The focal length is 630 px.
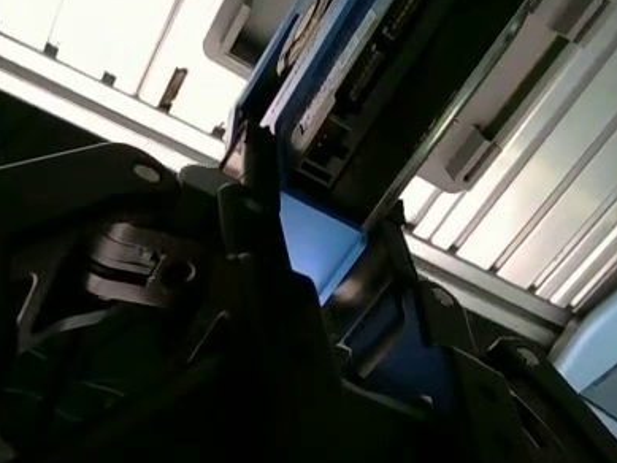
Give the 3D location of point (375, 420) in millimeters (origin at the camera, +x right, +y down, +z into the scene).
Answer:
(9, 26, 85)

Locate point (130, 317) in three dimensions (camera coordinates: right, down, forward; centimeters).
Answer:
(-3.1, 1.5, 10.9)

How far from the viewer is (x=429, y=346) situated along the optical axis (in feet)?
0.356

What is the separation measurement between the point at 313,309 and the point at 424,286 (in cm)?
3.9

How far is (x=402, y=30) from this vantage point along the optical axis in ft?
0.412

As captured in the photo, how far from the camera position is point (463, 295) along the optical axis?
506mm

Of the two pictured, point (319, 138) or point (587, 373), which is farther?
point (587, 373)

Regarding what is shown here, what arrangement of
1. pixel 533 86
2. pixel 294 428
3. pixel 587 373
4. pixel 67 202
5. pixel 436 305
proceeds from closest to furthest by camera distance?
pixel 294 428, pixel 67 202, pixel 436 305, pixel 533 86, pixel 587 373

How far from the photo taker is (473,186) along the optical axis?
1.407ft

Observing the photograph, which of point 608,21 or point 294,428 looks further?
point 608,21

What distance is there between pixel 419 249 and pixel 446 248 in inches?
0.82

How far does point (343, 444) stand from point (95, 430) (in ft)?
0.092

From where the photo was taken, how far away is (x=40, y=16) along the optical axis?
38.2 centimetres

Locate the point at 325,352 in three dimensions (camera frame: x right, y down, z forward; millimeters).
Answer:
(2, 17, 87)

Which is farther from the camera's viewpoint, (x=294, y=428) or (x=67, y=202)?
(x=67, y=202)

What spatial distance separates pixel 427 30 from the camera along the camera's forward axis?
12.5 centimetres

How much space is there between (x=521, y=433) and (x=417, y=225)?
38.9cm

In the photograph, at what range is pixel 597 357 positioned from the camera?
49.7 cm

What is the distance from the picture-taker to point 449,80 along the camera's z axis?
12.7 centimetres

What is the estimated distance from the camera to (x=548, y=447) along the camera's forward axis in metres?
0.107

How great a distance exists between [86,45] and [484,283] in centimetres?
34.1

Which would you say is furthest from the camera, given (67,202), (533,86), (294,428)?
(533,86)

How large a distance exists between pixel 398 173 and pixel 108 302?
0.212ft
